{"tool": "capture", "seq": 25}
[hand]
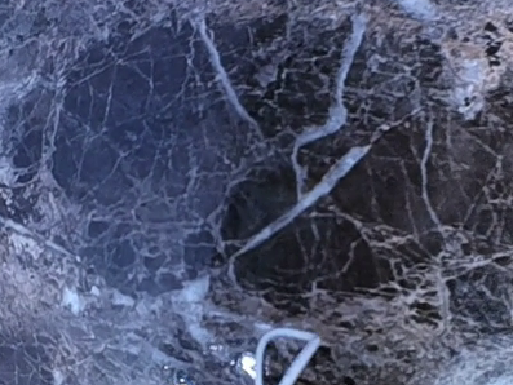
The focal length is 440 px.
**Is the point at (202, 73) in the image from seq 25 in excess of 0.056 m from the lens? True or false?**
True.

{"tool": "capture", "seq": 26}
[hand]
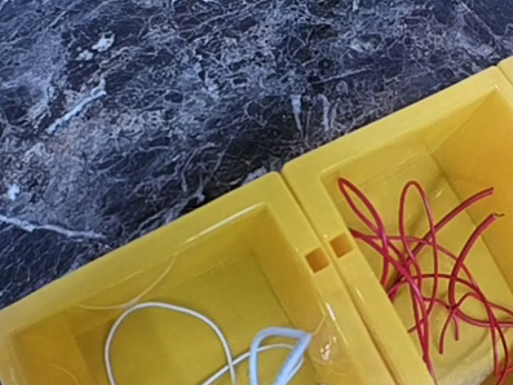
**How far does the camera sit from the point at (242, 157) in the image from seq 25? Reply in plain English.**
Roughly 0.116 m.

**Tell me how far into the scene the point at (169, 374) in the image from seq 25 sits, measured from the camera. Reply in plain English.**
Somewhere near 0.124 m.

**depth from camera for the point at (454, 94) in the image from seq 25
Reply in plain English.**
It's roughly 0.102 m from the lens.

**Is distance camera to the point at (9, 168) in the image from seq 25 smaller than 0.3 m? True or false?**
True.

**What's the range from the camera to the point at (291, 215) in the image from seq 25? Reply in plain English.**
The point at (291, 215) in the image from seq 25 sits about 0.113 m away.

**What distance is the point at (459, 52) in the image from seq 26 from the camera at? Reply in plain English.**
Roughly 0.279 m.

